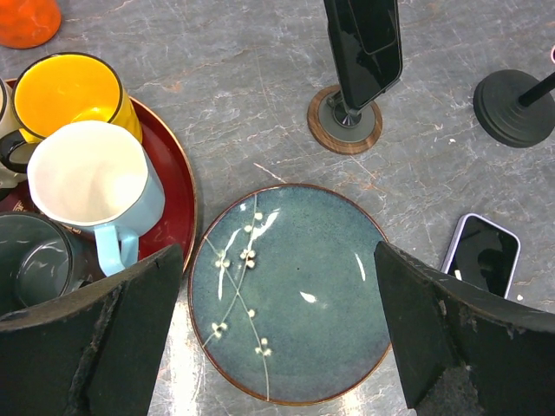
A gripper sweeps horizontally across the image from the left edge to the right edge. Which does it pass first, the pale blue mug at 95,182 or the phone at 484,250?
the pale blue mug

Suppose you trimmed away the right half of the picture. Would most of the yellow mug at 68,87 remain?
yes

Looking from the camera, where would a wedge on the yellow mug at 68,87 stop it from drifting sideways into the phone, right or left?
right

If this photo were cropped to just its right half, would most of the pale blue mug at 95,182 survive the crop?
no

